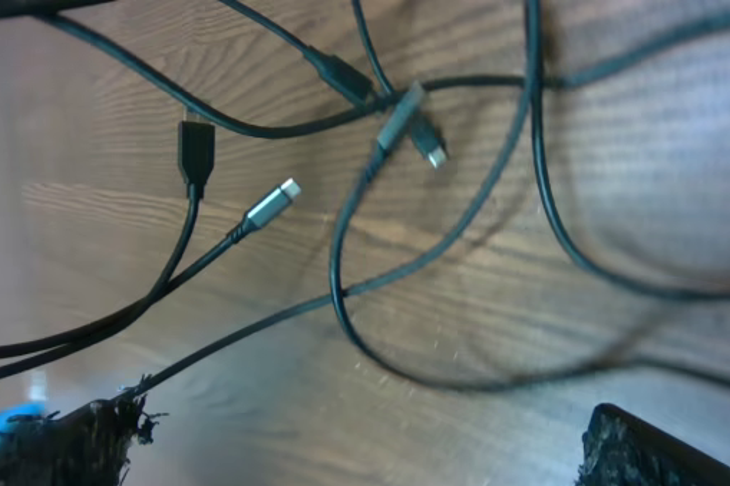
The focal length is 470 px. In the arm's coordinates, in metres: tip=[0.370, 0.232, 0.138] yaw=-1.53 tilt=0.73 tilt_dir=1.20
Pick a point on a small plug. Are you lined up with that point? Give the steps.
Small plug: at (195, 128)
Where the gripper would land if lowered straight down: (571, 294)
Gap right in the picture ≈ -0.137 m
Gap up in the picture ≈ 0.072 m
Picture right, in the arm's axes = (cos(yaw), sin(yaw)) = (cos(-1.53), sin(-1.53)) = (0.041, -0.999)
Picture up, in the arm's axes = (-sin(yaw), cos(yaw)) = (0.999, 0.041)
Move = gap right × picture right + gap up × picture up = -0.137 × (0.041, -0.999) + 0.072 × (0.999, 0.041) = (0.066, 0.140) m
New position = tip + move = (0.370, 0.232) + (0.066, 0.140) = (0.436, 0.372) m
Length of the move = √(0.066² + 0.140²) = 0.155 m
Lined up (within 0.02 m)? 0.155 ≥ 0.02, so no
